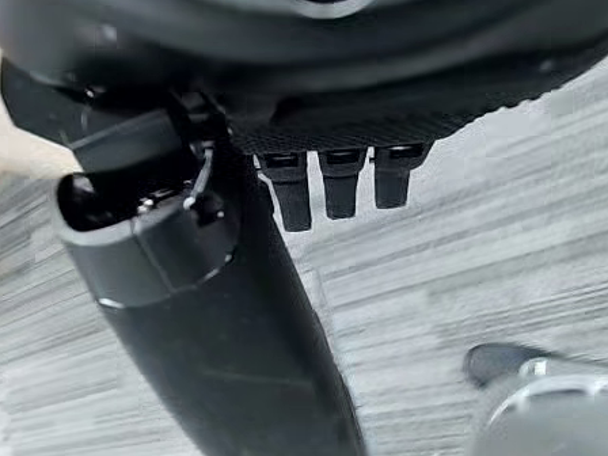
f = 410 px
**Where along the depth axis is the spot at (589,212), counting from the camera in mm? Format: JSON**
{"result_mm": 536}

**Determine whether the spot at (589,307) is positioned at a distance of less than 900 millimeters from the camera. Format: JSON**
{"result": true}

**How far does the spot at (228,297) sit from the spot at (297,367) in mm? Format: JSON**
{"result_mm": 21}

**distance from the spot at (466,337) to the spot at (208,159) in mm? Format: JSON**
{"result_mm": 589}

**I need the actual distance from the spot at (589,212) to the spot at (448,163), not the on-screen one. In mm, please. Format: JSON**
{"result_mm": 185}

